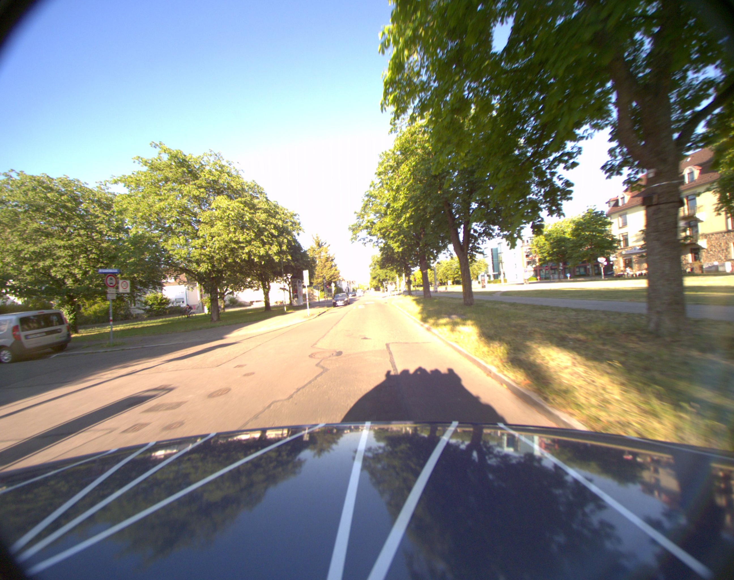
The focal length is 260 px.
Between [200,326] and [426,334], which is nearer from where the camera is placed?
[426,334]

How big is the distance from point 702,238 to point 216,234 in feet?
180

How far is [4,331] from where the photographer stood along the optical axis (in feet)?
31.4

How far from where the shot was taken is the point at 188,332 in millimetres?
14153

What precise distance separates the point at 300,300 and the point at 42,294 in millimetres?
21230

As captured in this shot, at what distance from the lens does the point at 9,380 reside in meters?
6.87

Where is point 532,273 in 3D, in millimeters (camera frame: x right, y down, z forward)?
(48807, -5602, 76622)

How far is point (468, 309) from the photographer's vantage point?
42.8 ft

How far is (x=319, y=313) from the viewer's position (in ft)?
67.9

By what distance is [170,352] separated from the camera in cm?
948

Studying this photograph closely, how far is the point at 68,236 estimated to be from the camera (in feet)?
57.0

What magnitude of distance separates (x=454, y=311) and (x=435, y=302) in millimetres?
6181

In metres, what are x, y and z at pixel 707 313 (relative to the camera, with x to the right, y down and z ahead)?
(9.11, 0.55, 6.93)

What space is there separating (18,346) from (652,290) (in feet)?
61.9

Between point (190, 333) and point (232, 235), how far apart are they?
580 cm

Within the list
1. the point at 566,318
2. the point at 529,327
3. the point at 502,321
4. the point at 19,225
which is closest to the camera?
the point at 529,327

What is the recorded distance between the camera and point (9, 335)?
9.53 meters

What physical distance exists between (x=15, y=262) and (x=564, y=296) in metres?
31.5

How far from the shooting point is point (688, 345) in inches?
169

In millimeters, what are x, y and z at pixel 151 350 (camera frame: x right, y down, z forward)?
(-8979, 2371, 10641)

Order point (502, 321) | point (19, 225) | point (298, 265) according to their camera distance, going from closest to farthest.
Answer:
point (502, 321)
point (19, 225)
point (298, 265)

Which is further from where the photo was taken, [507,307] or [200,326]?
[200,326]

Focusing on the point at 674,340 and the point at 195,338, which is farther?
the point at 195,338
